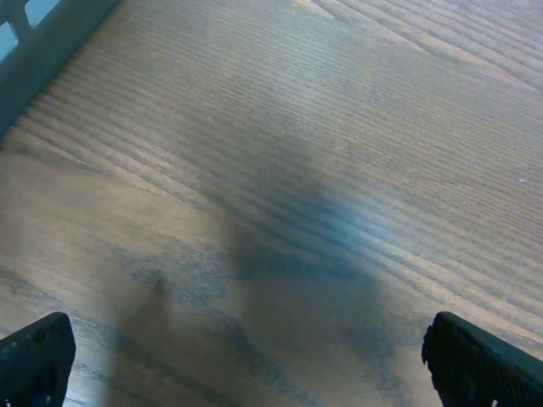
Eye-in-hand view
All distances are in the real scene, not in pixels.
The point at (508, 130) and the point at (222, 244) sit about 20 cm from each other.
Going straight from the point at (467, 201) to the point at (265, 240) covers 12 cm.
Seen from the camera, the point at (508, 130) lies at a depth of 25 cm.
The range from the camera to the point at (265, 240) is 18 cm.
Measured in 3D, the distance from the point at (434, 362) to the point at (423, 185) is 14 cm.
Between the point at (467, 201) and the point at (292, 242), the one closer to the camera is the point at (292, 242).
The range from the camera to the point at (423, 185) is 22 cm.
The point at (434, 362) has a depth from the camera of 9 cm.
